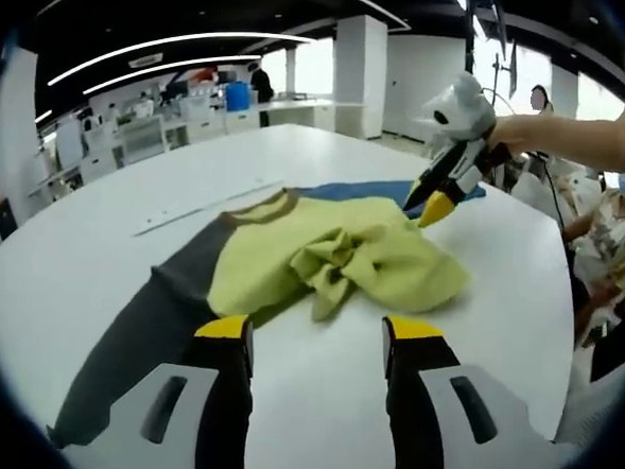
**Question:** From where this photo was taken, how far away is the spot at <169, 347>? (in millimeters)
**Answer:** approx. 154 millimeters

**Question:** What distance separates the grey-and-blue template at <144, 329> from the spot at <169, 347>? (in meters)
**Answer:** approx. 0.039 meters

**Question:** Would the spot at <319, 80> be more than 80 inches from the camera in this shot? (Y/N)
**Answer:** Y

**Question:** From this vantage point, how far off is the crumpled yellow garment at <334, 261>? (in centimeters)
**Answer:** approx. 21.1 centimeters

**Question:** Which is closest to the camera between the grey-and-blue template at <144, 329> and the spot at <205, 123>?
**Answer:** the grey-and-blue template at <144, 329>

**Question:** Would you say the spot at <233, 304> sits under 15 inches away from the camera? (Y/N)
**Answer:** Y

